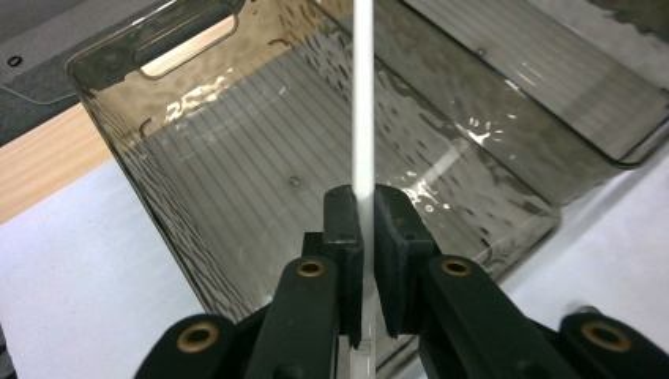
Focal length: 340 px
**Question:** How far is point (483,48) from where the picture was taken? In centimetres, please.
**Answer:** 28.9 cm

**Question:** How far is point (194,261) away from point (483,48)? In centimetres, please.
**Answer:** 27.7 cm

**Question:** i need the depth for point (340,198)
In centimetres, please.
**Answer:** 9.3 cm

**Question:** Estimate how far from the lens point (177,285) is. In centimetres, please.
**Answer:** 23.2 cm

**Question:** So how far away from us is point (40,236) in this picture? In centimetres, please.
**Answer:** 25.4 cm

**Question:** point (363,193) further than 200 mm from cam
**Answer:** no

